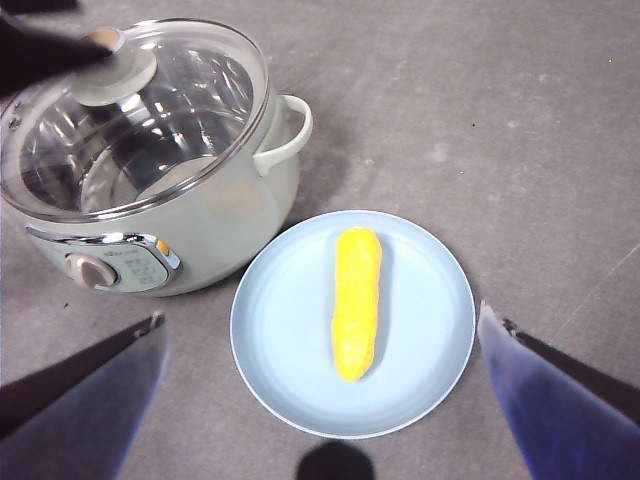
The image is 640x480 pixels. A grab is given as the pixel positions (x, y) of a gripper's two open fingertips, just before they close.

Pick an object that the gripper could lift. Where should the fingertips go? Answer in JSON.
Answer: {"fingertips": [[326, 307], [391, 308]]}

